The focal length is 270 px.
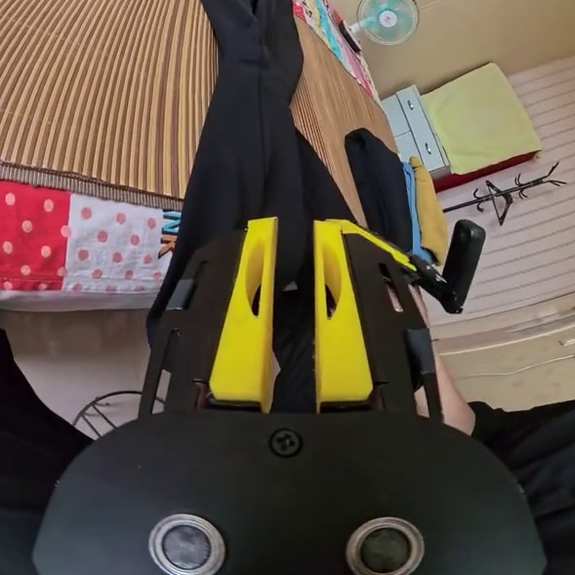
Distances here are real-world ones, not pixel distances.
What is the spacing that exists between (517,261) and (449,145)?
136.6 centimetres

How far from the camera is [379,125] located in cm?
117.8

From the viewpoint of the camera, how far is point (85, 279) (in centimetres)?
21.4

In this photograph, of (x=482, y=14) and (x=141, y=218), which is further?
(x=482, y=14)

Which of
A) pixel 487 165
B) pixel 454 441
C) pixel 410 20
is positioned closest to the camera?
pixel 454 441

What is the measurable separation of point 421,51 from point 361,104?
1551mm

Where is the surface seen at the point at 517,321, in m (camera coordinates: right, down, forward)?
(2.343, 0.474, 2.273)

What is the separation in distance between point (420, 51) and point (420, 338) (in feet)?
9.122

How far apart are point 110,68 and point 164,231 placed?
0.192m

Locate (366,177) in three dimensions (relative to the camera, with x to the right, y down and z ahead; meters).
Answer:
(0.232, -0.316, 0.742)

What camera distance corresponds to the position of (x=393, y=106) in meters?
2.188

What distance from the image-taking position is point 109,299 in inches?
9.95

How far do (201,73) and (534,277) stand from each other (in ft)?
10.509

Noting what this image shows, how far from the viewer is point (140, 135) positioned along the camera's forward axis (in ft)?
0.754

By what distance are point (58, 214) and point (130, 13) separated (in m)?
0.292

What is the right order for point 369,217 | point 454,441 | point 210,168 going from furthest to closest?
point 369,217 > point 210,168 > point 454,441

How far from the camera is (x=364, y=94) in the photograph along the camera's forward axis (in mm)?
1142

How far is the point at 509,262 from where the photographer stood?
225.8 centimetres

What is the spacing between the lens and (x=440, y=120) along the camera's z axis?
2.096 metres

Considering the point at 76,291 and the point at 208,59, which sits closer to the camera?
the point at 76,291

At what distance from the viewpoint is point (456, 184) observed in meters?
2.376

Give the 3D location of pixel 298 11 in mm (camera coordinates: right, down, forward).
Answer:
(31, -1053, 714)

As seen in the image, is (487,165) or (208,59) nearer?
(208,59)
